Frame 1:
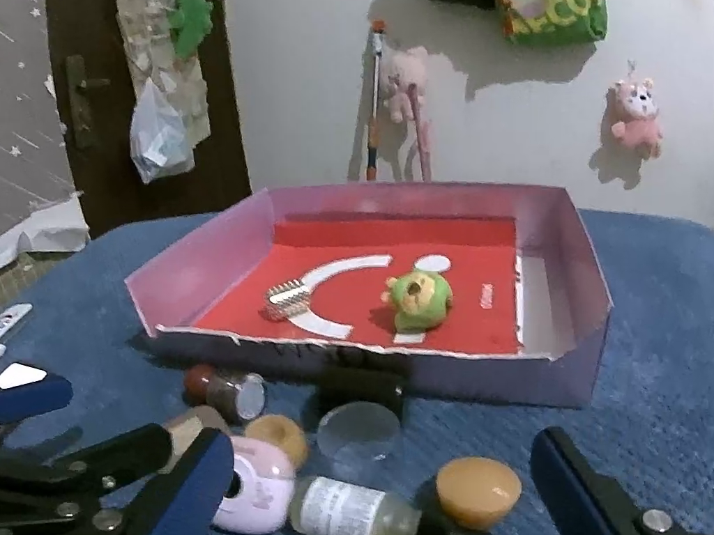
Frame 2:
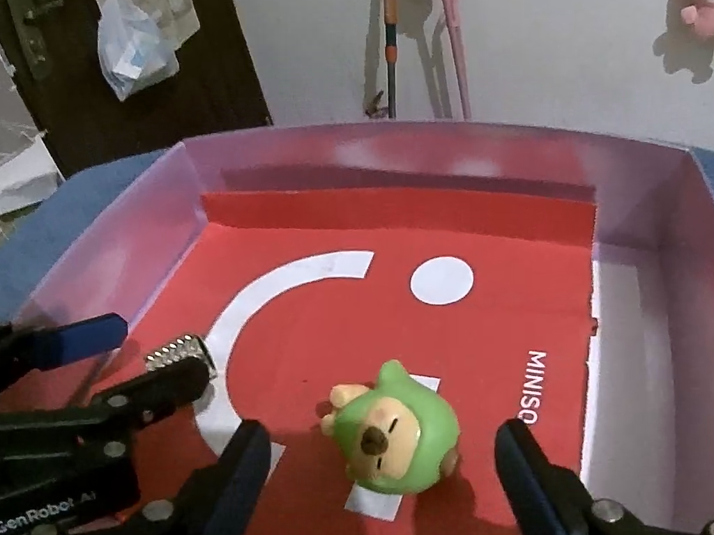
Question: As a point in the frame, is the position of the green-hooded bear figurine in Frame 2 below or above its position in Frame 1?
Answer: below

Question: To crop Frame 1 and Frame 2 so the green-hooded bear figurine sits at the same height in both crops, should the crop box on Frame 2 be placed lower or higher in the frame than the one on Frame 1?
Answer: lower

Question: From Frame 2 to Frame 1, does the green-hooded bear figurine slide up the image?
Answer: yes

